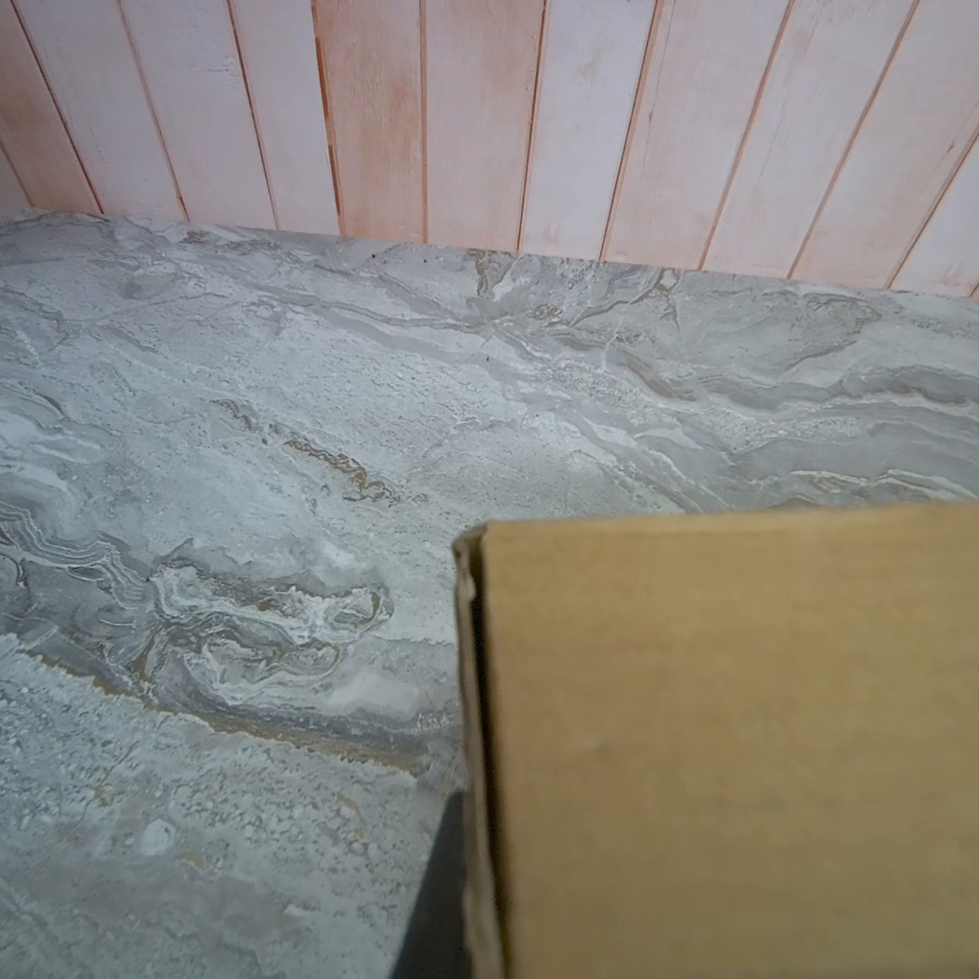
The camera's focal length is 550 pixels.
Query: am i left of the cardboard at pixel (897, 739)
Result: yes
